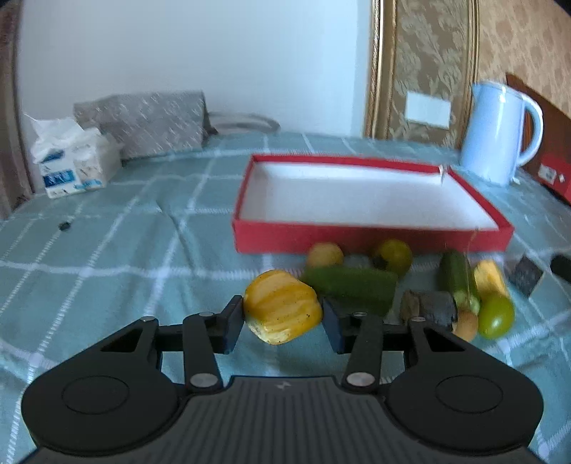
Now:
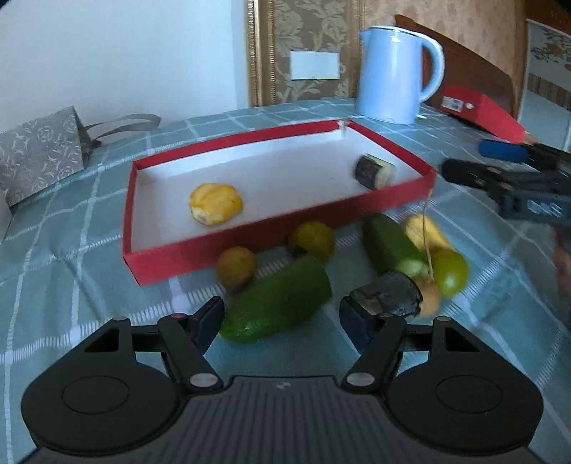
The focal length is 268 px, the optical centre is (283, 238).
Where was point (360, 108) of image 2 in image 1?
[462, 161]
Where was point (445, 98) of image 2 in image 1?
[541, 167]
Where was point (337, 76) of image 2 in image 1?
[447, 125]
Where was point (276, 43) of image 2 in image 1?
[395, 80]
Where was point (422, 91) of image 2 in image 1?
[520, 155]
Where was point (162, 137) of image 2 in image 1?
[278, 142]
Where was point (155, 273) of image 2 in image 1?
[253, 244]
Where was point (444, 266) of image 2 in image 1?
[494, 307]
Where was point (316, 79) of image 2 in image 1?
[427, 124]
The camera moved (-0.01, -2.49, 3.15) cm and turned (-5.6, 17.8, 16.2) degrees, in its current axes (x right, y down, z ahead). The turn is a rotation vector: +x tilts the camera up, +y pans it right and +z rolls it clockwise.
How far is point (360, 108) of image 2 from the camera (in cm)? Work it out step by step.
In image 1: (462, 161)
Lens distortion: too large to triangulate
Estimated depth ≈ 56.3 cm
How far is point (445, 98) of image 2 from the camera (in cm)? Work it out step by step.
In image 1: (541, 167)
Lens distortion: too large to triangulate
Estimated depth ≈ 66.3 cm
